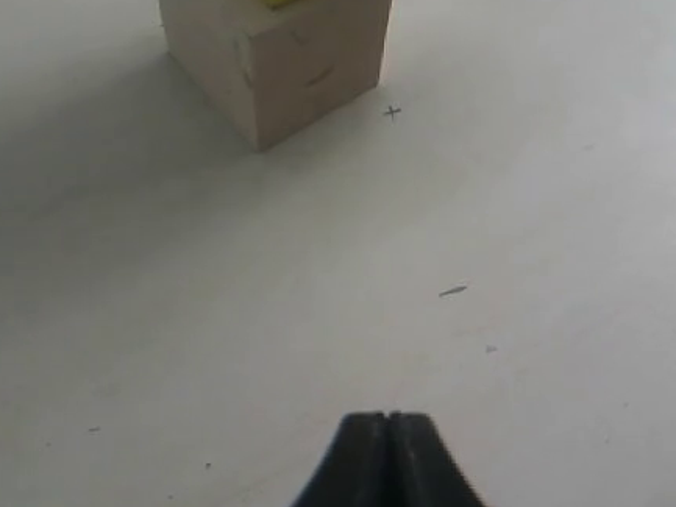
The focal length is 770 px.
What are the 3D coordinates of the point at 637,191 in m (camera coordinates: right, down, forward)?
(0.152, -0.032, 0.383)

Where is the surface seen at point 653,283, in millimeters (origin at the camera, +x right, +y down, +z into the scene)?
(150, 14, 358)

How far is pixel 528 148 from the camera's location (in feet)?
1.29

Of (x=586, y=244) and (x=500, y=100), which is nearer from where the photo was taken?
(x=586, y=244)

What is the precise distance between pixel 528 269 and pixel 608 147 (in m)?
0.09

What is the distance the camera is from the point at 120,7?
42.4 centimetres

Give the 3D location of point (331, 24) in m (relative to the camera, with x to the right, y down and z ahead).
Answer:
(-0.002, -0.100, 0.337)

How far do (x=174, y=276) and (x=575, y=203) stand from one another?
7.75 inches

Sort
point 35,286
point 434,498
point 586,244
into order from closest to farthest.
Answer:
point 434,498, point 35,286, point 586,244

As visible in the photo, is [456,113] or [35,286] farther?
[456,113]

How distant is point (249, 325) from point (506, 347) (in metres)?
0.12

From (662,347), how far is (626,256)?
4.7cm

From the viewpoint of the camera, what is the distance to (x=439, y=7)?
0.44m

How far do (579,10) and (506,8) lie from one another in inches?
1.72

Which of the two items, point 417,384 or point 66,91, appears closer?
point 417,384

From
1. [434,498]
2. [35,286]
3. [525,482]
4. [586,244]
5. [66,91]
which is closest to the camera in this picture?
[434,498]

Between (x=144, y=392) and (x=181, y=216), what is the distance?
0.09 m

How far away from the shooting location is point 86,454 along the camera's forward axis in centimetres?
30.9

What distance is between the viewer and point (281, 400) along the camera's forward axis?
32.3cm

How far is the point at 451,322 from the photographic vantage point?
13.53 inches

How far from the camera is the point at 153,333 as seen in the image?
13.20 inches

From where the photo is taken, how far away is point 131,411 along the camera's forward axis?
0.32 meters

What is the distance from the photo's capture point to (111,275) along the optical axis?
348mm
